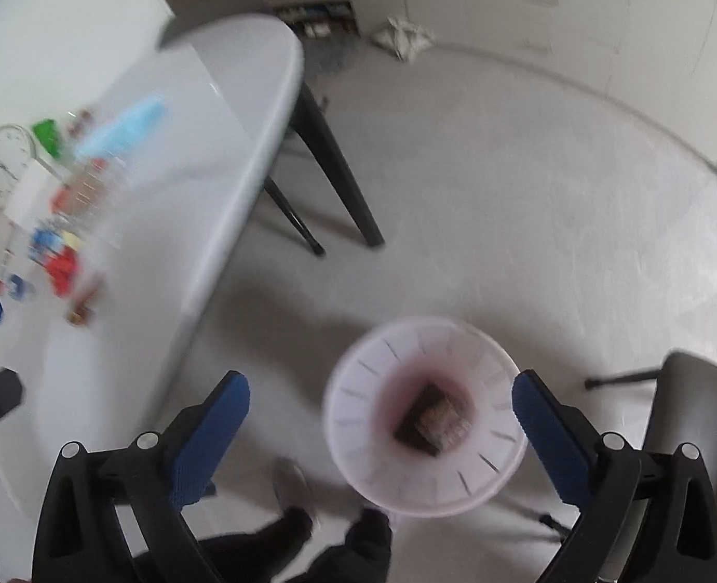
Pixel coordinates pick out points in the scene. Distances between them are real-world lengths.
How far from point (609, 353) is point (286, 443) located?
1.022 metres

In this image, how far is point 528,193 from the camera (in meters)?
0.985

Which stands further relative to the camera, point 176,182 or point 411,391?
point 411,391

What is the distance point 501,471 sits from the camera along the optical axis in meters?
0.313

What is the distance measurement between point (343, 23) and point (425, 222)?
68.48 inches

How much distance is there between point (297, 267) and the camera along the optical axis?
108.7 centimetres

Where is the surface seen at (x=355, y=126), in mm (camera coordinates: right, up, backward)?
(-20, 736, -1298)

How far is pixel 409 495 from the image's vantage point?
1.167ft

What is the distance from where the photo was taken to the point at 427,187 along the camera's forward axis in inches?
42.76

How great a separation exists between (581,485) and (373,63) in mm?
1976

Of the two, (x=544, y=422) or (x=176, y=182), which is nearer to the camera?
(x=544, y=422)

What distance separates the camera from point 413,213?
1060mm

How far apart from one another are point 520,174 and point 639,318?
2.212 feet

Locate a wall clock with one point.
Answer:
(3, 164)

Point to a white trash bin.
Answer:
(427,415)

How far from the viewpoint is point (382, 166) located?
1.170 meters

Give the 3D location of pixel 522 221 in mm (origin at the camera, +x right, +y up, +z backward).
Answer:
(545, 234, -953)

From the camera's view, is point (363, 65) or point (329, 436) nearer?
point (329, 436)

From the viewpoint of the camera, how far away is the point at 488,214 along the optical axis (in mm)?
991
